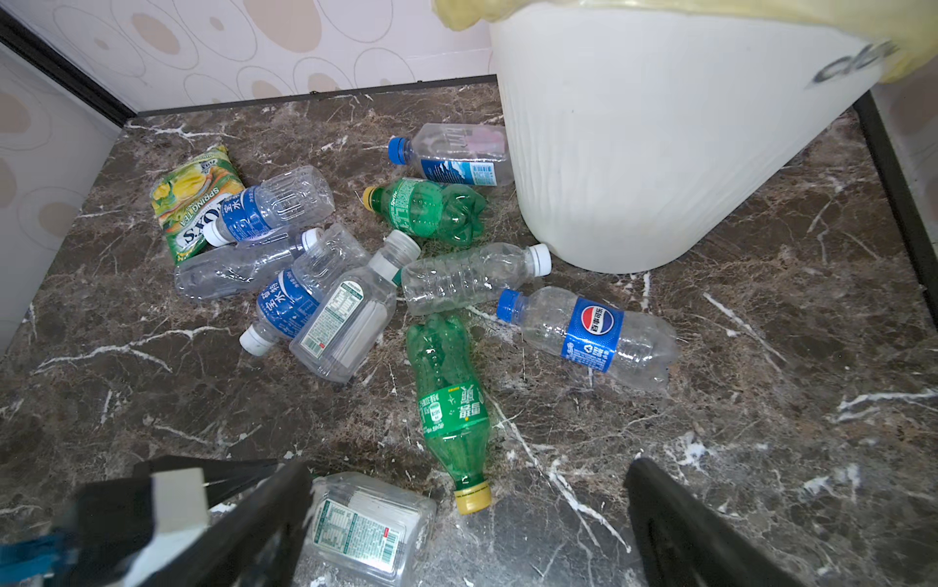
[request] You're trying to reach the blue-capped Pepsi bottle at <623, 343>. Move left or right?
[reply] right
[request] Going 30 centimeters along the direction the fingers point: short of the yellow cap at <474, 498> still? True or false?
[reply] false
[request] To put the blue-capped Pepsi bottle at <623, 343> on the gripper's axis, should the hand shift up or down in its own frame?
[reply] down
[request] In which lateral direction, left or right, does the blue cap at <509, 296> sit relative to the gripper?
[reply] right
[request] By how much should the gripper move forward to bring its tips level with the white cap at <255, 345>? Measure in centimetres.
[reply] about 23.4 centimeters
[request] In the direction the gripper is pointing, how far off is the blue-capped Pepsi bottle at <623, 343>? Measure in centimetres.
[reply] about 16.3 centimeters
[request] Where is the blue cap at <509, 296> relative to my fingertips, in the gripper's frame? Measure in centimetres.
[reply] right 4.4 centimeters, down 6.4 centimeters and forward 22.6 centimeters
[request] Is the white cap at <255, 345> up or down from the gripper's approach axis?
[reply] down
